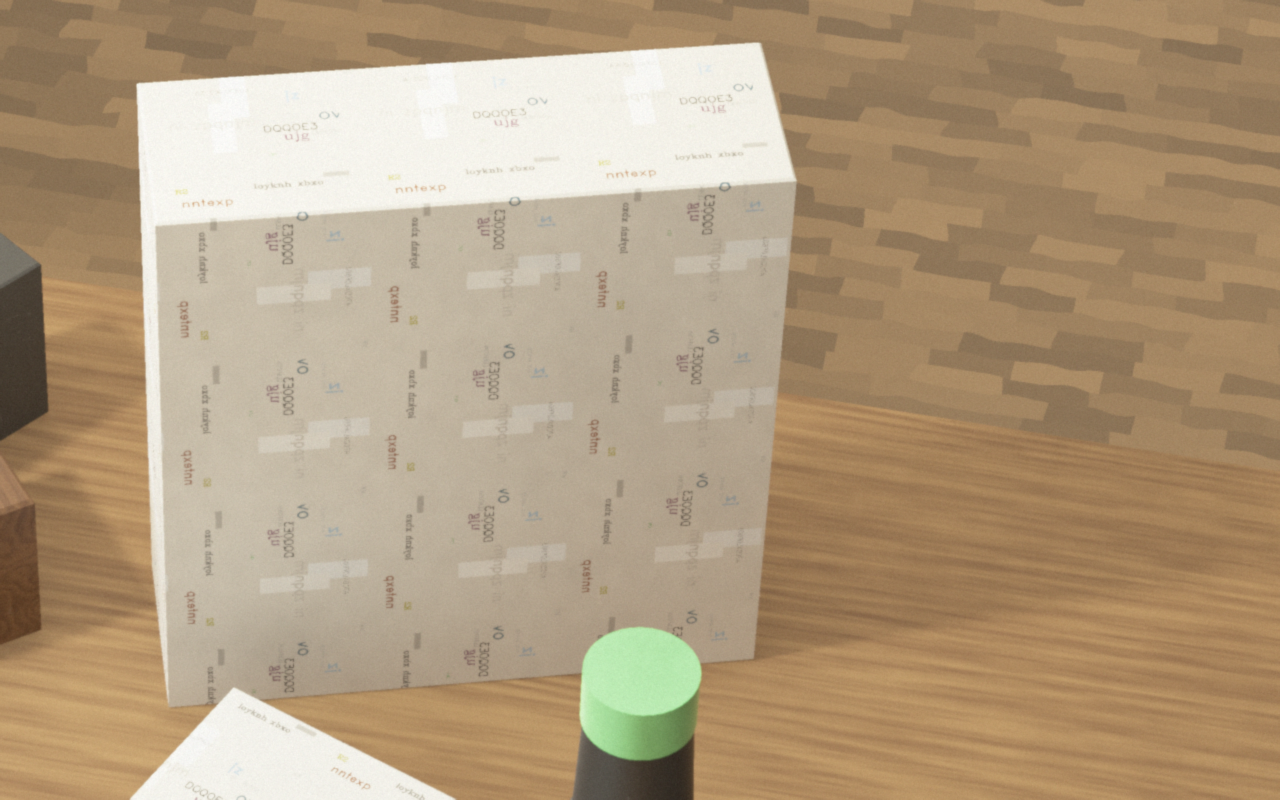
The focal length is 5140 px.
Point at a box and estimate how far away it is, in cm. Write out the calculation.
Pixel: (459, 365)
Opposite edges: (147, 395), (780, 354)
Size in pixels = sqrt((780 - 147)^2 + (395 - 354)^2) = 634 px
Real size: about 18.8 cm
Depth = focal length * real size / size in pixels = 5140 * 18.8 / 634 = 152.4 cm
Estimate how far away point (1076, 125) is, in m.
3.171
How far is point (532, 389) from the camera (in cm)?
151.7
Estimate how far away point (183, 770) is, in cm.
153.2
